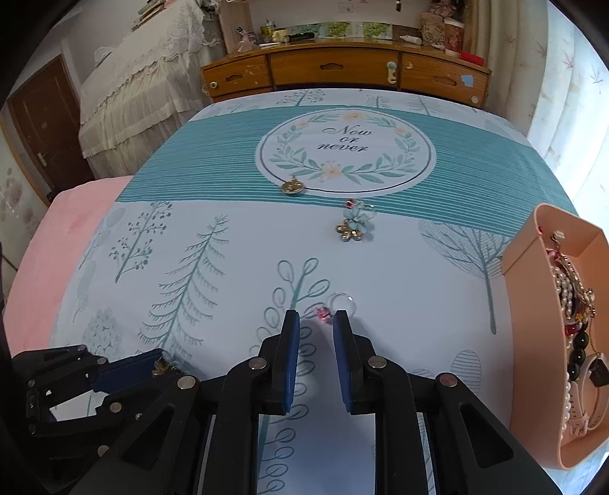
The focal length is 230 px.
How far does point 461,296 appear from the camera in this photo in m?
0.13

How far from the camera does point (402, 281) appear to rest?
0.458ft

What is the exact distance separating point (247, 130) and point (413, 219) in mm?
258

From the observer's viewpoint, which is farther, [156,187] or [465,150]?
[156,187]

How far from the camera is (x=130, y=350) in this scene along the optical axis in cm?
13.0

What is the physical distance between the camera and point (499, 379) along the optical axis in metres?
0.10

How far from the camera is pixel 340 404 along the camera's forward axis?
0.347ft

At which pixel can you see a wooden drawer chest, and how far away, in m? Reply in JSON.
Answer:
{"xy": [343, 72], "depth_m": 0.647}

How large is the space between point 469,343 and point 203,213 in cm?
23.3

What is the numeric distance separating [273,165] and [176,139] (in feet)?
0.86

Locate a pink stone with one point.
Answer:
(339,305)

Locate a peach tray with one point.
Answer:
[533,267]

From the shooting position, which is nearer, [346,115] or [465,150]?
[465,150]

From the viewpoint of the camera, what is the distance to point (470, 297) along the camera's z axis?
12.7cm

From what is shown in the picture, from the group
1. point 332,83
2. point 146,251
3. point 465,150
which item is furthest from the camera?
point 332,83

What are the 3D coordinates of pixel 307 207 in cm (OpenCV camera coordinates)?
(-0.6, -4.3, 18.2)

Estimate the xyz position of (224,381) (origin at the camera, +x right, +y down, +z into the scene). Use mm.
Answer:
(-30, 40, 67)

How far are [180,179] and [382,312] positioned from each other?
0.26 metres

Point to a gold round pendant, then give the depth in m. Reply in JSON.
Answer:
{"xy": [292, 187], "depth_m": 0.192}

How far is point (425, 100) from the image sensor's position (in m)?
0.31

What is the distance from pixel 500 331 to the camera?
111 mm
